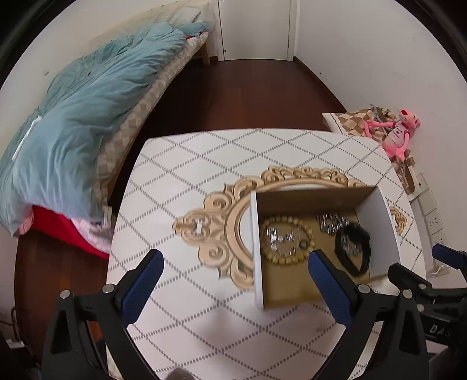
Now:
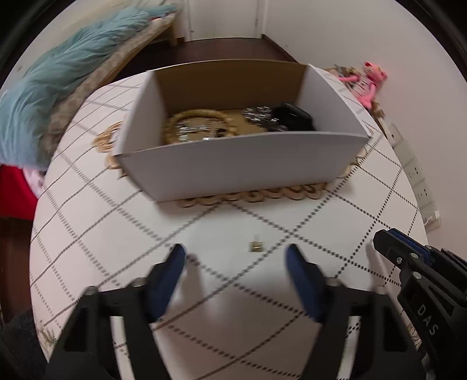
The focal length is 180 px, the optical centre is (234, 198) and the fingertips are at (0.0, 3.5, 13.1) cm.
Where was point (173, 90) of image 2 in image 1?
[269, 204]
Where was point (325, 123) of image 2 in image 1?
[378, 243]
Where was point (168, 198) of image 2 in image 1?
[272, 306]
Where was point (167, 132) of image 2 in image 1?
[261, 242]
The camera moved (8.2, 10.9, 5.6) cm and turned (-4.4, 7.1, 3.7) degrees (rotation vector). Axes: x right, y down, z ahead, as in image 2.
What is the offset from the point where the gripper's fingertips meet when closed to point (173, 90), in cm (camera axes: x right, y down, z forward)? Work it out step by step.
In image 1: (269, 204)
Lens distortion: too large to triangulate
Depth by eye ≈ 16.4 cm
Right of the camera ≈ -6.8 cm
Down from the camera ≈ -12.0 cm
From the fingertips = (right, down, depth) - fingertips = (-6.8, -12.0, 16.4) - (0.0, 3.5, 13.1) = (-6.8, -15.5, 3.3) cm
Between the fingers? no
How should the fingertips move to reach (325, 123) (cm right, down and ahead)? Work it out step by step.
In image 1: (378, 243)
Lens distortion: too large to triangulate
Depth by eye ≈ 15.3 cm
Right of the camera ≈ 9.2 cm
Down from the camera ≈ -7.6 cm
From the fingertips = (right, down, depth) - fingertips = (9.2, -7.6, 15.3) - (0.0, 3.5, 13.1) = (9.2, -11.1, 2.2) cm
Between the fingers? no
